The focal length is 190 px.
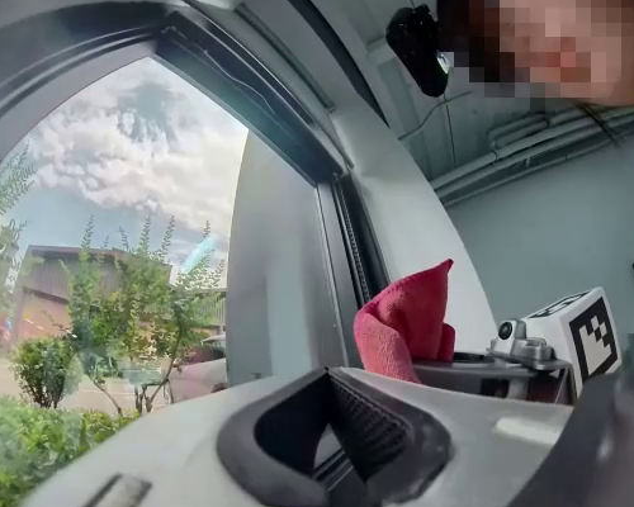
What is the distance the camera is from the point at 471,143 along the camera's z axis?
62.17 inches

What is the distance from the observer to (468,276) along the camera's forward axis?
1.285ft

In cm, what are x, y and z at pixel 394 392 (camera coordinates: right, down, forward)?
(3.4, 6.0, 6.6)

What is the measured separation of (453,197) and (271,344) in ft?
7.297

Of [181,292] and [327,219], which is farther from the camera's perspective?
[181,292]

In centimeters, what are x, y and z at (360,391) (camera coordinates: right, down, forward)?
(2.0, 6.2, 7.3)

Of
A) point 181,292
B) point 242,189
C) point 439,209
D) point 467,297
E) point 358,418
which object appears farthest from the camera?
point 181,292

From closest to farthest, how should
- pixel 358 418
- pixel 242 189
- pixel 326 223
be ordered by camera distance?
pixel 358 418 → pixel 326 223 → pixel 242 189

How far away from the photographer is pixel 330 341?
48.2cm

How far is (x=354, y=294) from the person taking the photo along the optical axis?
0.476 metres

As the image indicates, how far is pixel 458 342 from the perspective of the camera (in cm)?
35.4

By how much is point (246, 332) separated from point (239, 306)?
0.162m

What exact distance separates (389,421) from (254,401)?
0.055m

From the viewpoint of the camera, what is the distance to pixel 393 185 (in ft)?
2.008

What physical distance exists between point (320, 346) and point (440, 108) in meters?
2.044

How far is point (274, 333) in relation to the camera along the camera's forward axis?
2.247 ft

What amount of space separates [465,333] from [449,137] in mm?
2056

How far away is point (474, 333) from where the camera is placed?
13.24 inches

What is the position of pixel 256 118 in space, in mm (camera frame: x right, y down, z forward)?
(-165, -374, 465)

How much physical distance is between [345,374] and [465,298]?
44.8cm

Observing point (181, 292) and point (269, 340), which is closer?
point (269, 340)

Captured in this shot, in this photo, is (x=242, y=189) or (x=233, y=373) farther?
(x=242, y=189)

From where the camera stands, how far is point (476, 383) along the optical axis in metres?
0.085
